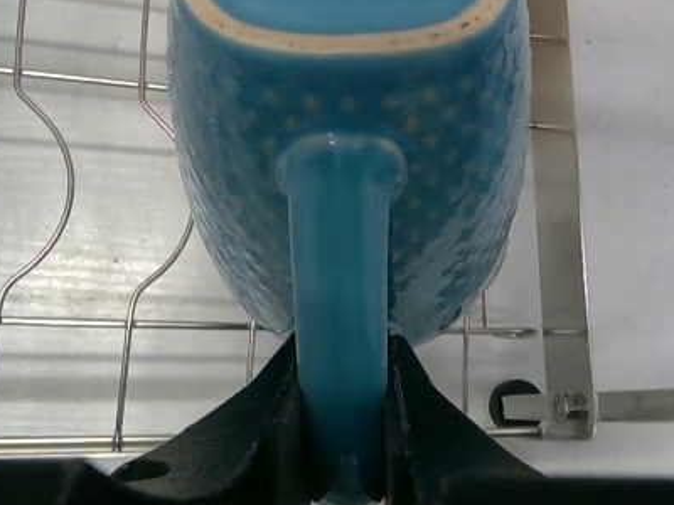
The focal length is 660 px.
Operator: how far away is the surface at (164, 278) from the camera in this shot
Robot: About 265 millimeters
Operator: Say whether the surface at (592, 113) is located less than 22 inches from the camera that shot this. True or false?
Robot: True
